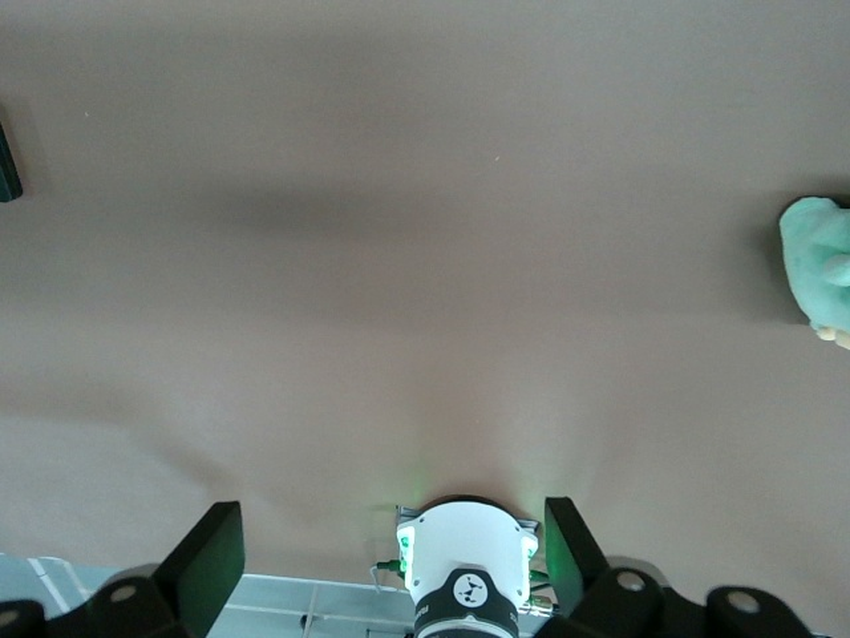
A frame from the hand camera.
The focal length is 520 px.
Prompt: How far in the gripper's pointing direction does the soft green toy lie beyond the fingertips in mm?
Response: around 238 millimetres

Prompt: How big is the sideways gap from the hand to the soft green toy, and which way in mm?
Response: 309 millimetres right

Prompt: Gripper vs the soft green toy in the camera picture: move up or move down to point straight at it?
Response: up

